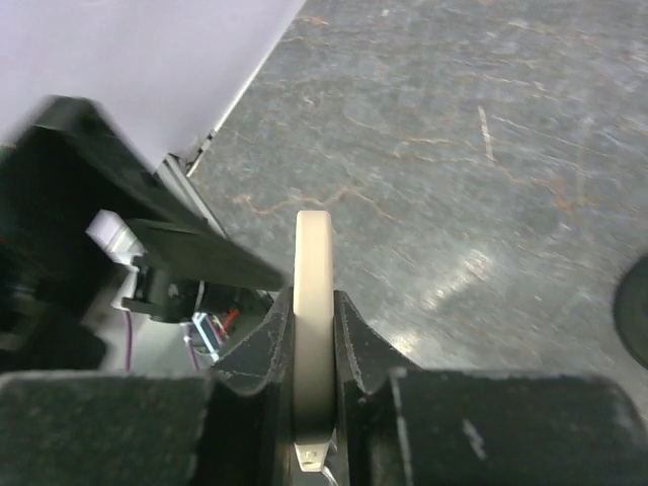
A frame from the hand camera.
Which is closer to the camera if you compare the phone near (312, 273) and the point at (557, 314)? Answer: Between the phone near (312, 273) and the point at (557, 314), the one that comes first in depth is the phone near (312, 273).
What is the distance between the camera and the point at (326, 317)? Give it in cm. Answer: Looking through the camera, the point at (326, 317) is about 11.3 cm away.
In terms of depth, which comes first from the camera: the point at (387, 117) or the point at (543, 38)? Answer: Weighing the point at (387, 117) against the point at (543, 38) for camera distance, the nearer is the point at (543, 38).
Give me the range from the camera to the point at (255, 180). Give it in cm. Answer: The point at (255, 180) is at a depth of 58.4 cm.
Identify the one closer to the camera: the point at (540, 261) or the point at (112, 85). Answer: Checking the point at (540, 261) against the point at (112, 85), the one with less depth is the point at (540, 261).
